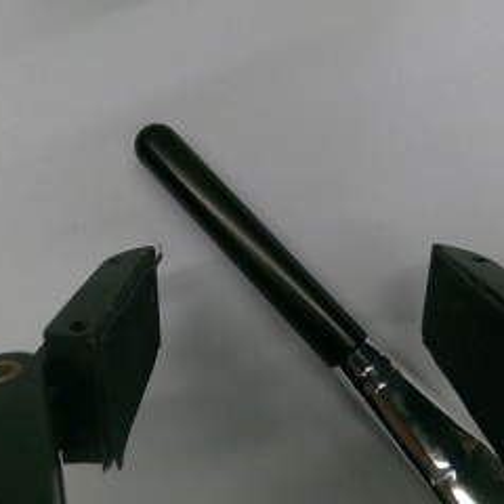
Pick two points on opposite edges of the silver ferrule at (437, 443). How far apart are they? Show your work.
Real size ≈ 1.3 cm
Opposite edges: (415, 470), (454, 425)
Apparent size = √((454 - 415)² + (470 - 425)²) = 60 px
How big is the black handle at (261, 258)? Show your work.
Real size ≈ 7.3 cm
Opposite edges: (140, 131), (350, 352)
Apparent size = √((350 - 140)² + (352 - 131)²) = 305 px
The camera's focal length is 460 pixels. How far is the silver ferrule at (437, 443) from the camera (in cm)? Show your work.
Distance = focal length × real size / apparent size = 460 × 1.3 / 60 = 10.0 cm
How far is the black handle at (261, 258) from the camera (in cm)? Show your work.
Distance = focal length × real size / apparent size = 460 × 7.3 / 305 = 11.0 cm
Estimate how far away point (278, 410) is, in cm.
11.2
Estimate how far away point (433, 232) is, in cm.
11.2
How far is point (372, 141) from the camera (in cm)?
11.6
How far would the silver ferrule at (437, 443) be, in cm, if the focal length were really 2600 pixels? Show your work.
Distance = focal length × real size / apparent size = 2600 × 1.3 / 60 = 56.3 cm
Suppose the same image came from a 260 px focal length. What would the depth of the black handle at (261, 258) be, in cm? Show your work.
Distance = focal length × real size / apparent size = 260 × 7.3 / 305 = 6.2 cm
